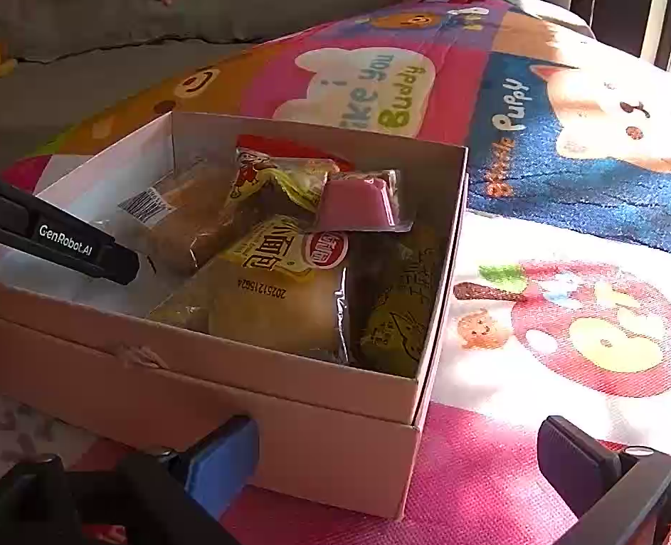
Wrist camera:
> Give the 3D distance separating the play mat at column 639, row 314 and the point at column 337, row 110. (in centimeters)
28 cm
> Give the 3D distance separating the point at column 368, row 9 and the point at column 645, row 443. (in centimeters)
128 cm
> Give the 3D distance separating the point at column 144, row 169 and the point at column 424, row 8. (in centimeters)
45 cm
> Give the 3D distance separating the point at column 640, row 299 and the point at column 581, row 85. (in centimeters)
23 cm
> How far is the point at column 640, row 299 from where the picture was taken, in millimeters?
286 mm
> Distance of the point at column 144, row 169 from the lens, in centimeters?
31 cm
